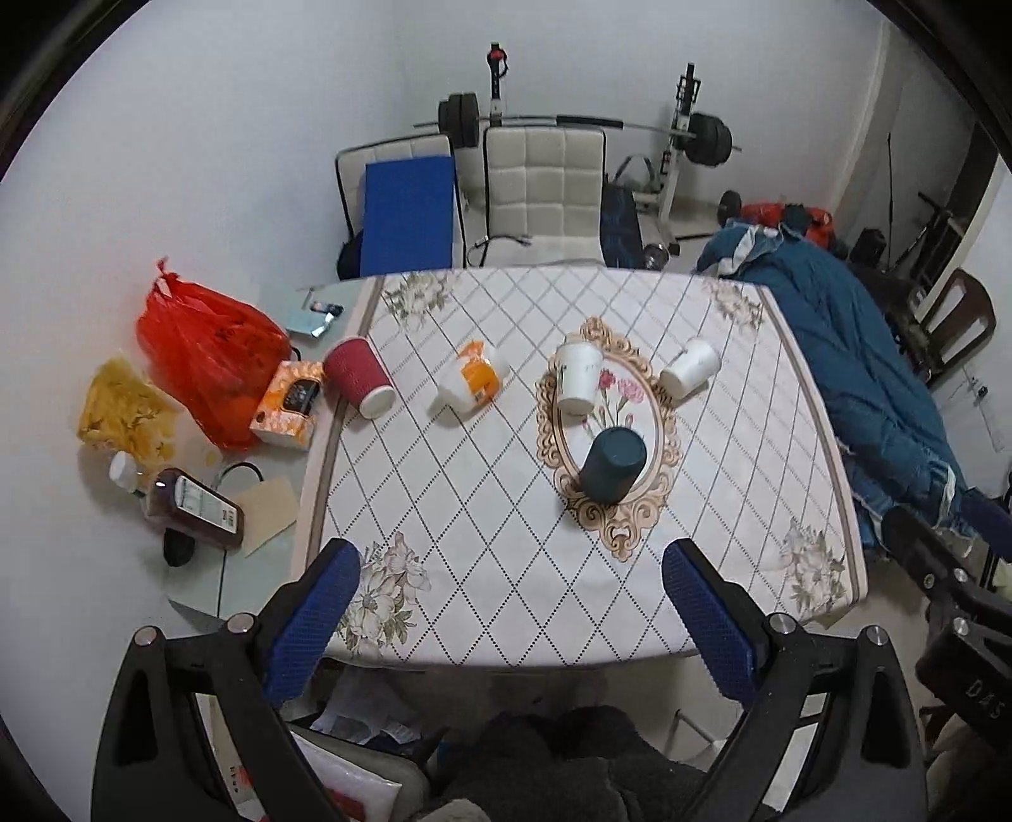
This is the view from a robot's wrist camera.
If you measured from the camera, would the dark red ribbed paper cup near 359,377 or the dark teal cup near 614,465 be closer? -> the dark teal cup
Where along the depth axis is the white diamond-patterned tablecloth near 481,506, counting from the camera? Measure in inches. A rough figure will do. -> 20in
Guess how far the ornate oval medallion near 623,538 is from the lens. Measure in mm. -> 469mm
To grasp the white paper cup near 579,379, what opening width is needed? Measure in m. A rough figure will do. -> 0.06m
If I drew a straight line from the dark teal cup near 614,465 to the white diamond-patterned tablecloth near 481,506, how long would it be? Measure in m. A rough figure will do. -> 0.18m
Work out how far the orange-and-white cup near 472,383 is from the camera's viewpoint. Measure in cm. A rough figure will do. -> 52cm
